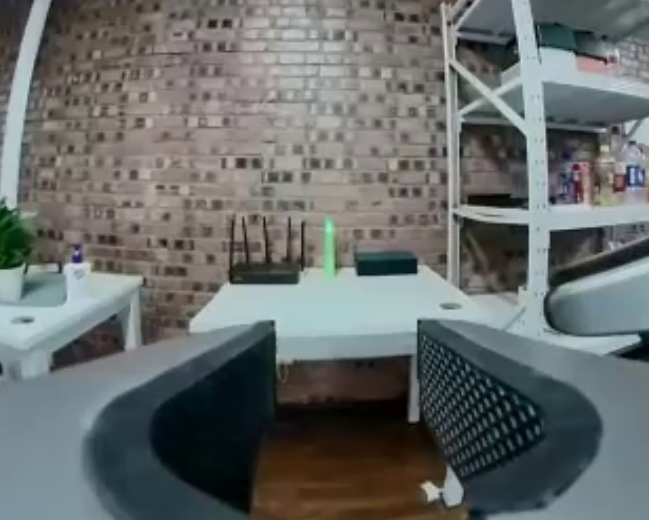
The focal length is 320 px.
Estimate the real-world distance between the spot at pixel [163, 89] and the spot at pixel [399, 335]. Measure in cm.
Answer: Between the spot at pixel [163, 89] and the spot at pixel [399, 335], the distance is 134.0 cm.
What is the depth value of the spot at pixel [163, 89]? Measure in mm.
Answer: The camera is separated from the spot at pixel [163, 89] by 1181 mm.
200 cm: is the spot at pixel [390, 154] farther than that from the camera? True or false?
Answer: False.
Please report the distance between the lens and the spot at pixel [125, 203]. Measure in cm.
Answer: In this image, the depth of the spot at pixel [125, 203] is roughly 128.2 cm.
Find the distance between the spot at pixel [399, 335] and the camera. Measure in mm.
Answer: In camera coordinates, the spot at pixel [399, 335] has a depth of 813 mm.
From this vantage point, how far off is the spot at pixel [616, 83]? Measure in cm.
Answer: The camera is separated from the spot at pixel [616, 83] by 63.4 cm.
